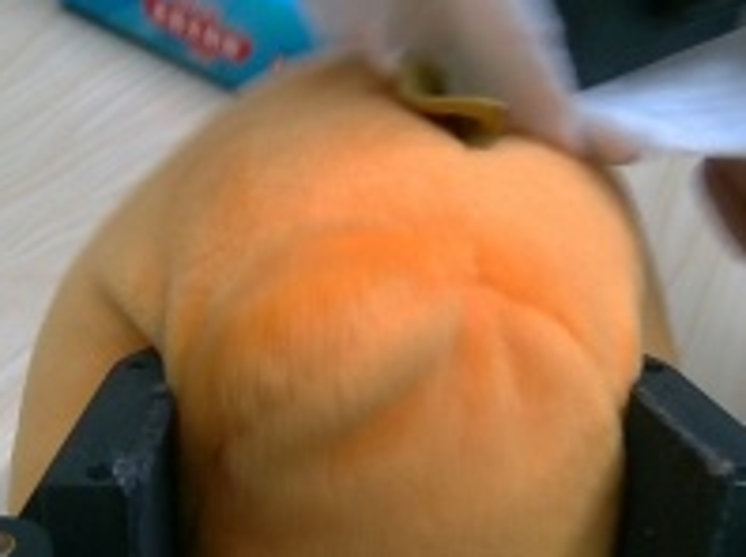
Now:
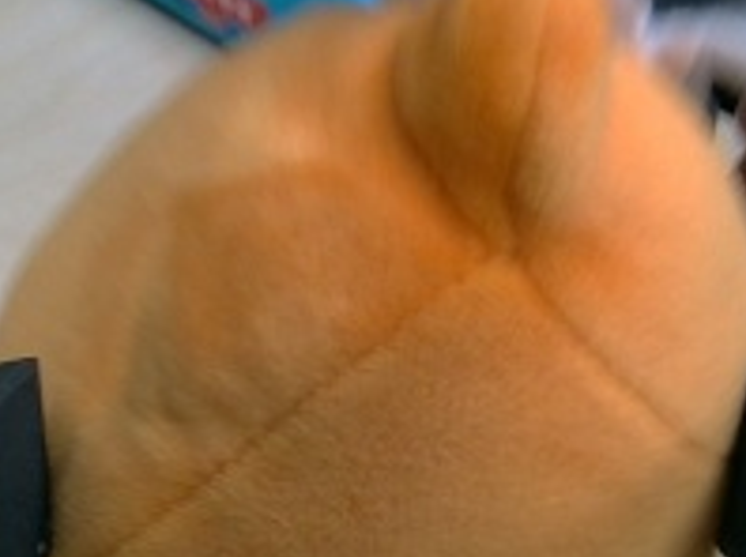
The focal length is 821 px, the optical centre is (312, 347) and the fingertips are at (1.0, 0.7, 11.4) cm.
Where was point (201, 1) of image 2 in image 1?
[188, 40]
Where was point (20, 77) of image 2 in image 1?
[27, 128]
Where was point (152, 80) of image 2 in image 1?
[151, 119]
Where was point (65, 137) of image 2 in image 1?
[73, 180]
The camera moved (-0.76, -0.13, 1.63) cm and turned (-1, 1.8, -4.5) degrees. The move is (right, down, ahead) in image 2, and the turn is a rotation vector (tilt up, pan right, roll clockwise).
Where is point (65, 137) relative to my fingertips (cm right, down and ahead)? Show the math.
In image 1: (73, 180)
Lens distortion: small
Corrected for the turn = (73, 180) rotated by (1, -1.8, 4.5) degrees = (58, 144)
Parallax in x = 58 - 65 = -7 px, too small to triangulate
Depth ≈ 27.7 cm
Right of the camera = (x - centre x) · depth / focal length = (65 - 312) · 27.7 / 821 = -8.3 cm
Down from the camera = (y - centre y) · depth / focal length = (137 - 347) · 27.7 / 821 = -7.1 cm
Offset = (right, down, depth) - fingertips = (-8.3, -7.1, 27.7) - (1.0, 0.7, 11.4) = (-9.3, -7.8, 16.3) cm
Between the fingers? no
